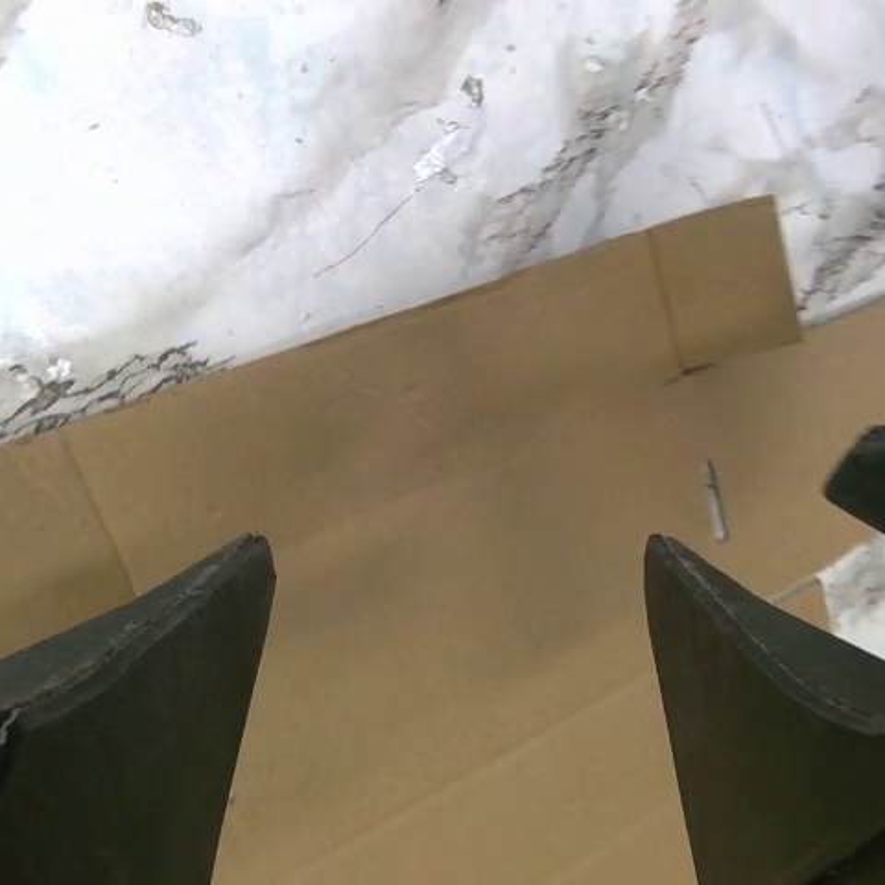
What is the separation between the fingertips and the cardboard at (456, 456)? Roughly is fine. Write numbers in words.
Three inches
